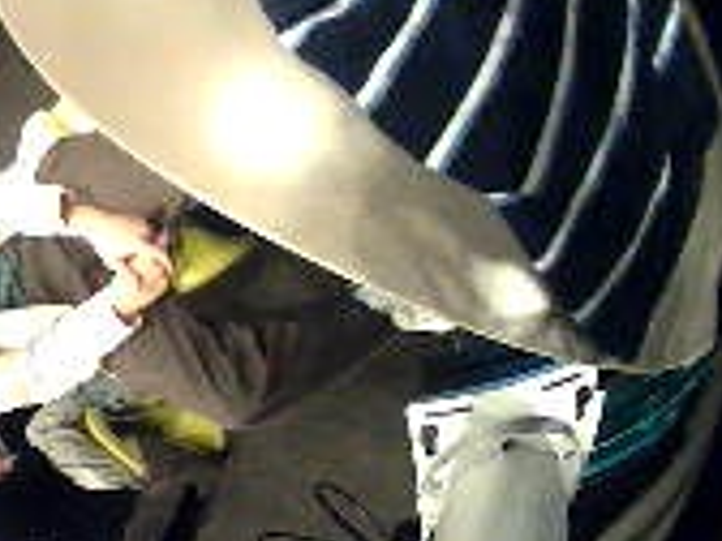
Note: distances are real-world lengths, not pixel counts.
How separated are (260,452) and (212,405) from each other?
978 mm

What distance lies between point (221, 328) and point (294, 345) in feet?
0.421

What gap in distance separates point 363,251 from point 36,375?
62.4cm

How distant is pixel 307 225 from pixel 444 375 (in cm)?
15.9

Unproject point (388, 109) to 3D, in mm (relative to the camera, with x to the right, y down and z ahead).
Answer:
(12, -48, 101)

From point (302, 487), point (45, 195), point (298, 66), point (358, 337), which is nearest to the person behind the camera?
point (298, 66)

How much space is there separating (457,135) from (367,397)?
112.0 centimetres

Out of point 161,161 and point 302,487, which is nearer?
point 161,161

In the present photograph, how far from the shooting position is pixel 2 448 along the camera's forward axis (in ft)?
1.909

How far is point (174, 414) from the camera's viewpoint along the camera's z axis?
1156mm

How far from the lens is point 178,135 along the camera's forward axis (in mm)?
115

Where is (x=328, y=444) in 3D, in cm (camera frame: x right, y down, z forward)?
(-6.6, 64.1, 118.5)

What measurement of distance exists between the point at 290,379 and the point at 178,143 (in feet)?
1.516

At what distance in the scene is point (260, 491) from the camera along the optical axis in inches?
46.98

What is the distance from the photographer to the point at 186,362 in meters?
0.440

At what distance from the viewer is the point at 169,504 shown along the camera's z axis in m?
0.807

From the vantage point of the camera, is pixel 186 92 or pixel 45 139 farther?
pixel 45 139

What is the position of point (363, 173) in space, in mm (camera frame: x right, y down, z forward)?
(2, -33, 117)

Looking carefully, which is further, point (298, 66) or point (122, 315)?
point (122, 315)

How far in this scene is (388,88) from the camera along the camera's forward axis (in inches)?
3.83

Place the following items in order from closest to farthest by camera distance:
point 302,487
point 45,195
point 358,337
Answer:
point 45,195, point 358,337, point 302,487

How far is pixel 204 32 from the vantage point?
0.324ft

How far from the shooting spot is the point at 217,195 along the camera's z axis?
4.89 inches
